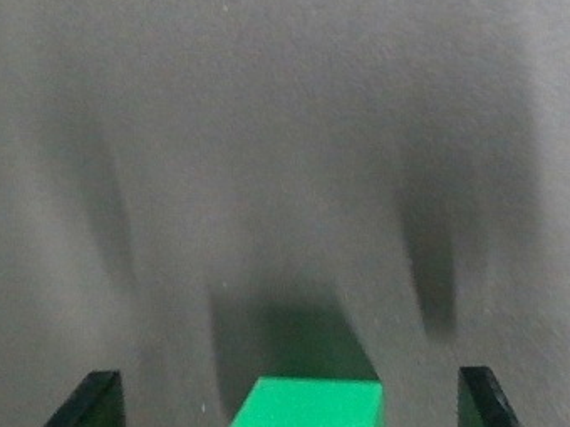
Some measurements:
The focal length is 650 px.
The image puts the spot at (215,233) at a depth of 6.8 inches.
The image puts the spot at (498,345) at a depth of 6.4 inches.
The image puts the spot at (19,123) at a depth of 7.1 inches.
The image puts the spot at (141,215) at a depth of 7.0 inches.
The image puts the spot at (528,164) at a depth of 5.9 inches.
